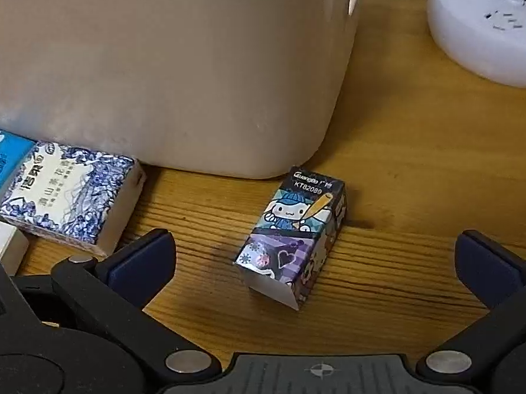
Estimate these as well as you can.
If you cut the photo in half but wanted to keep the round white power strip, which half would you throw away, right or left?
Left
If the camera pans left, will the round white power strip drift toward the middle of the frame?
No
